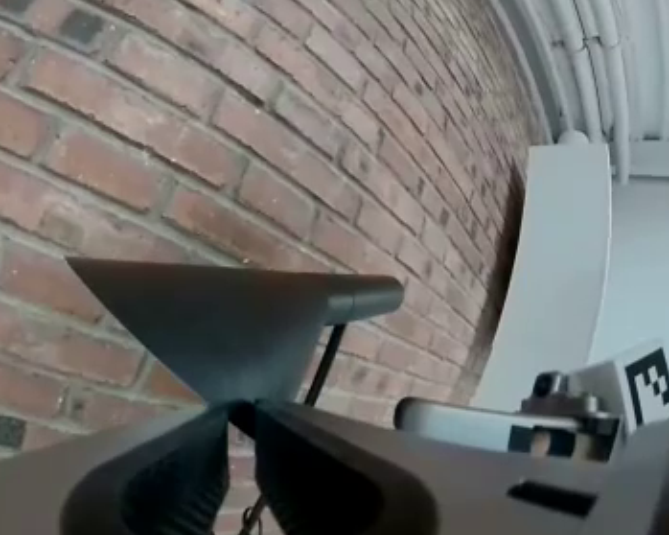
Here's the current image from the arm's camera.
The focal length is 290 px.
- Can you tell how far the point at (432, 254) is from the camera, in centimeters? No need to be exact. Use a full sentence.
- Along the camera's viewing axis, the point at (432, 254) is 61 cm out.
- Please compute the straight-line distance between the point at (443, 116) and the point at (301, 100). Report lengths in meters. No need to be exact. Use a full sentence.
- Between the point at (443, 116) and the point at (301, 100), the distance is 0.39 m.
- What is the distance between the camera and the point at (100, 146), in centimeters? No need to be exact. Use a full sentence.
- In this image, the depth of the point at (100, 146) is roughly 19 cm.
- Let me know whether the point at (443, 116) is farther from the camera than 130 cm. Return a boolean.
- False
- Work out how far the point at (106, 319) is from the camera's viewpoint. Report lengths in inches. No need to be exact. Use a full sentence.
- Seen from the camera, the point at (106, 319) lies at a depth of 8 in.
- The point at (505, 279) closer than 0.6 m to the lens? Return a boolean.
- False
